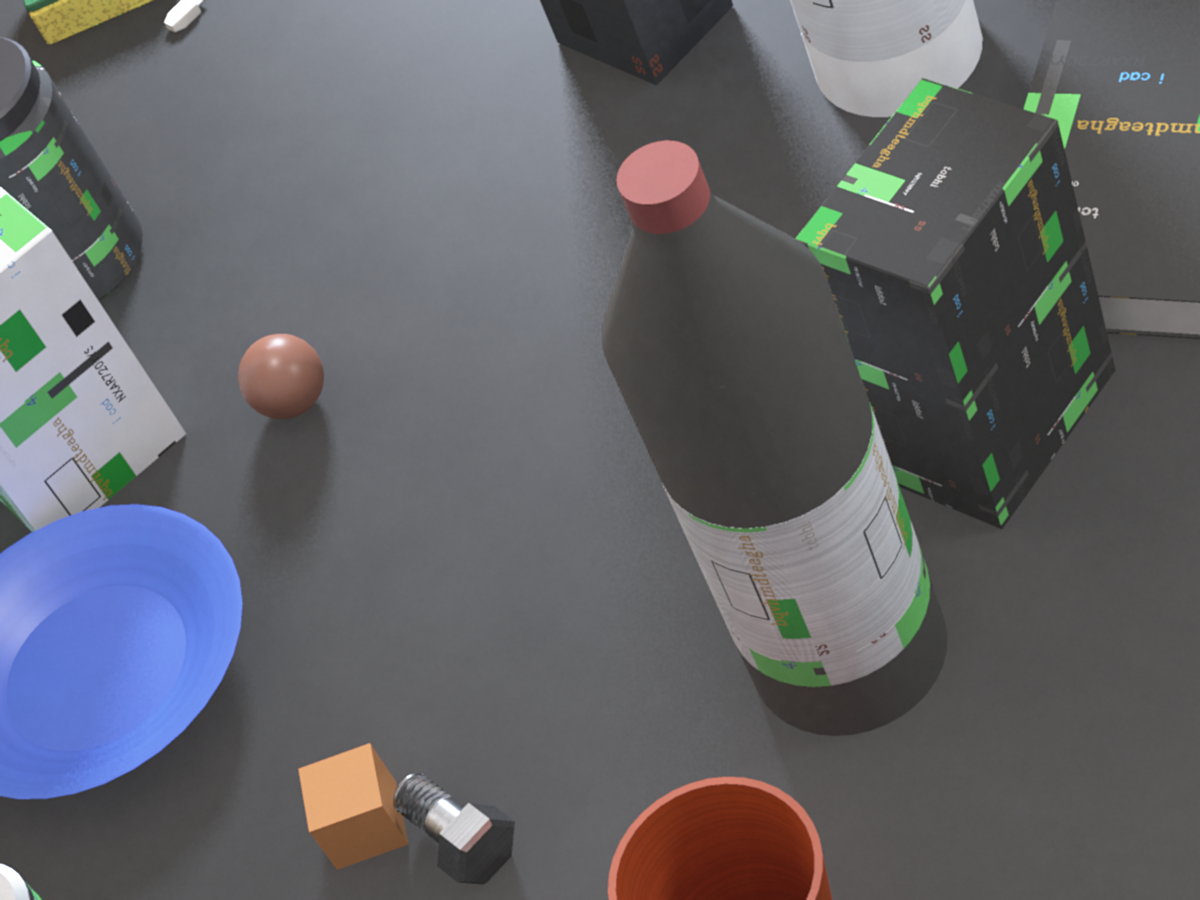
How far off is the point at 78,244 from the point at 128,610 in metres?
0.22

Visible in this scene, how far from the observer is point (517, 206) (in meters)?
1.42

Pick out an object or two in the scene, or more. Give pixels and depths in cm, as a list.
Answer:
- block (352,806): 117.9 cm
- bottle (769,452): 101.8 cm

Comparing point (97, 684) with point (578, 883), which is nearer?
point (578, 883)

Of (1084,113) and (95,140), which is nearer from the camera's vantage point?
(1084,113)

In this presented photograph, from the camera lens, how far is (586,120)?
1.45m

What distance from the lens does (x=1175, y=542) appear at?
3.871 ft

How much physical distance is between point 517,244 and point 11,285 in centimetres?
26.9

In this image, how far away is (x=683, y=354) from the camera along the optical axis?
3.241ft

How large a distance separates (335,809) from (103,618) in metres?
0.21

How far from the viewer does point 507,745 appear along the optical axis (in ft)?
3.99

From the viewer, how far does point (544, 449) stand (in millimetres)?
1316

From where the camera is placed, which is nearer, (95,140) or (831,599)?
(831,599)

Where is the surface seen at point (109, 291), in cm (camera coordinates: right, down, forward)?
(-26.3, -8.5, 146.5)

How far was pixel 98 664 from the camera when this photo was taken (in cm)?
131.0

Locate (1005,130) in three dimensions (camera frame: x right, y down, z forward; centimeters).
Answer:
(16.7, -13.2, 112.3)

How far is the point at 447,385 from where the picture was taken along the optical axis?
4.464ft

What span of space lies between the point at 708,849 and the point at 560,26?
55.9 centimetres
